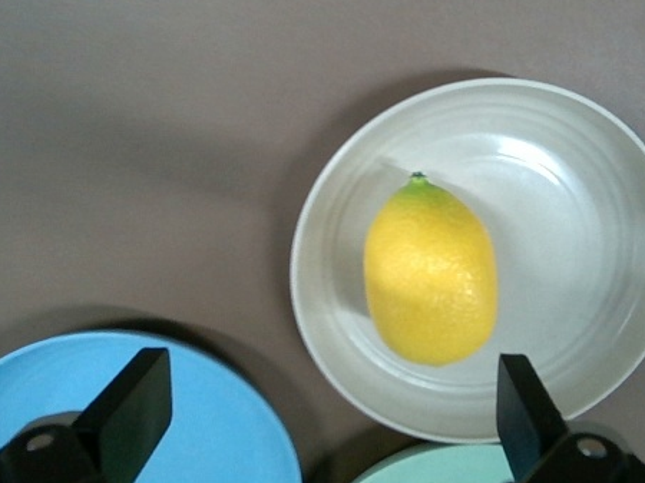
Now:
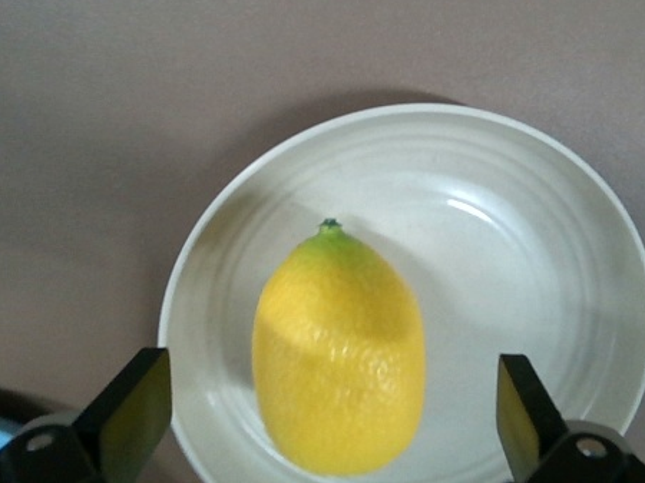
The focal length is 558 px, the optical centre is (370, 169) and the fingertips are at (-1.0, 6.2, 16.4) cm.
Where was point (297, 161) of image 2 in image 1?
[387, 129]
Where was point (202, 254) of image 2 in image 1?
[317, 207]
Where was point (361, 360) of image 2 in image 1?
[452, 271]
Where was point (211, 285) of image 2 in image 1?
[323, 232]
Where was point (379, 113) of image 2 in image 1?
[450, 89]
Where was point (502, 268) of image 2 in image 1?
[552, 207]
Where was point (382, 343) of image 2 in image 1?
[466, 259]
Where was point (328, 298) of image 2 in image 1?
[424, 228]
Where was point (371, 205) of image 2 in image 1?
[445, 161]
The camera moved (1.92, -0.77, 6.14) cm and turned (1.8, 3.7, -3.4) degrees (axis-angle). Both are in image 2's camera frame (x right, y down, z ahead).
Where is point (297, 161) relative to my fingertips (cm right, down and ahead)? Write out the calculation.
Same point in image 1: (387, 129)
Lens distortion: small
With the camera's turn undone = (387, 129) rotated by (-1.8, -3.7, 3.4) degrees = (353, 147)
Shift in x = 353 - 297 = 56 px
Pixels from centre = 353 - 370 = -17 px
Depth = (focal length * move right - pixels from centre * move ahead) / shift = (558 * 1.92 - (-17) * 6.14) / 56 = (1071.36 - (-104.38)) / 56 = 1175.74 / 56 = 21.0 cm
Right of the camera = (x - centre x) * depth / focal length = (297 - 370) * 21.0 / 558 = -2.7 cm
Down from the camera = (y - centre y) * depth / focal length = (161 - 169) * 21.0 / 558 = -0.3 cm
From the fingertips = (right, down, depth) - fingertips = (-2.7, -0.3, 21.0) - (-1.0, 6.2, 16.4) = (-1.7, -6.5, 4.6) cm
If I closed now, would that point be between the fingertips? no
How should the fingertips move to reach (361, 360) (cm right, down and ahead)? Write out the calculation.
Same point in image 1: (452, 271)
Lens distortion: small
With the camera's turn undone = (452, 271) rotated by (-1.8, -3.7, 3.4) degrees = (409, 292)
Shift in y = 292 - 360 = -68 px
Pixels from centre = 292 - 169 = 123 px
Depth = (focal length * move down - pixels from centre * move ahead) / shift = (558 * (-0.77) - 123 * 6.14) / (-68) = (-429.66 - 755.22) / (-68) = -1184.88 / (-68) = 17.4 cm
Right of the camera = (x - centre x) * depth / focal length = (361 - 370) * 17.4 / 558 = -0.3 cm
Down from the camera = (y - centre y) * depth / focal length = (360 - 169) * 17.4 / 558 = 6.0 cm
From the fingertips = (right, down, depth) - fingertips = (-0.3, 6.0, 17.4) - (-1.0, 6.2, 16.4) = (0.7, -0.2, 1.0) cm
If I closed now, would that point be between the fingertips? maybe
